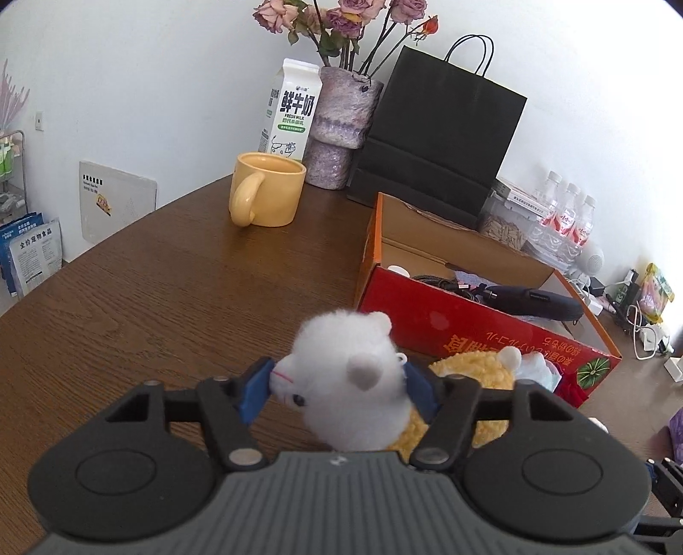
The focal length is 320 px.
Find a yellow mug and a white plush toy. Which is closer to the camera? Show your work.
Yellow mug: pixel (267, 185), depth ≈ 36.5 cm
White plush toy: pixel (342, 370), depth ≈ 12.3 cm
Comparison: 12.3 < 36.5
Closer to the camera: white plush toy
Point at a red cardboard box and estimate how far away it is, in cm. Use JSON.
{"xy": [435, 322], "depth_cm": 26.1}
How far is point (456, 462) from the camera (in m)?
0.06
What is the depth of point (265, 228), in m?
0.40
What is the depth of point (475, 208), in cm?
56.1
